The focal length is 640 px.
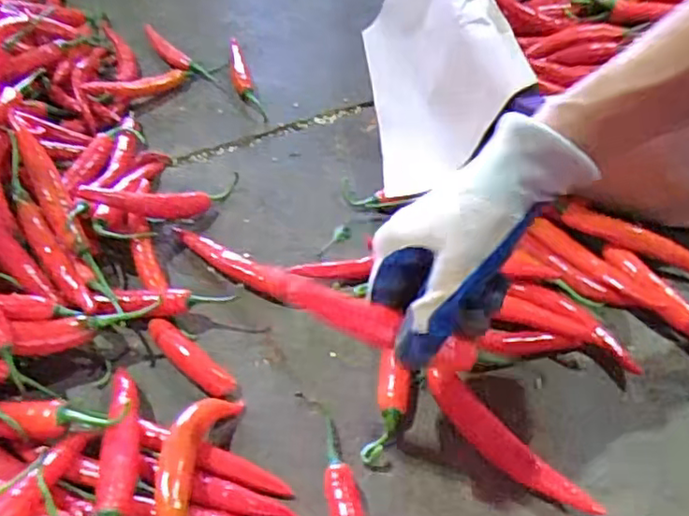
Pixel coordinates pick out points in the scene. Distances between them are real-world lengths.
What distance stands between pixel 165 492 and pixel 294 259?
22.6 cm

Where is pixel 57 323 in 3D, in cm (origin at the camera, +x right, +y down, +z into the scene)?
(-20.2, 4.6, 44.3)

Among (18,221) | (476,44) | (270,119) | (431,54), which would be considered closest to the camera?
(18,221)

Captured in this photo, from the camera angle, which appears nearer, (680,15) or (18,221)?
(680,15)

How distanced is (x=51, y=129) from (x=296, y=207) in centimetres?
23.1

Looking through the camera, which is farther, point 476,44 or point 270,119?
point 270,119

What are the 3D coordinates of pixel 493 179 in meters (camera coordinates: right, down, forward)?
(0.079, -0.042, 0.338)

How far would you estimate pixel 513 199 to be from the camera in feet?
1.101

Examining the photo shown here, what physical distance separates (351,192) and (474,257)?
0.267 m

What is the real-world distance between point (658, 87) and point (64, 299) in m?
0.415

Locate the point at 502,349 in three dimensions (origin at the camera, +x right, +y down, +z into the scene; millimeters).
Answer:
(118, 68, 480)

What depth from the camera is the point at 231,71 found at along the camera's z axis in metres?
0.680

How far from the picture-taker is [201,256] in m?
0.532

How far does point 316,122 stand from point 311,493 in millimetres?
377

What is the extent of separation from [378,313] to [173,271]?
22.5 cm

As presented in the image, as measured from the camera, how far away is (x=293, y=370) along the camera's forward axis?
0.474m

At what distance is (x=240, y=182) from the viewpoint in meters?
0.590

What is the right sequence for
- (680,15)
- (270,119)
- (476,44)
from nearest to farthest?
(680,15) < (476,44) < (270,119)

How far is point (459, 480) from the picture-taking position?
1.410ft

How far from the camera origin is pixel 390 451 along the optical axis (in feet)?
1.429

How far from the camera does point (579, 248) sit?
52.8 centimetres

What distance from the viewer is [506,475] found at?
42.9cm
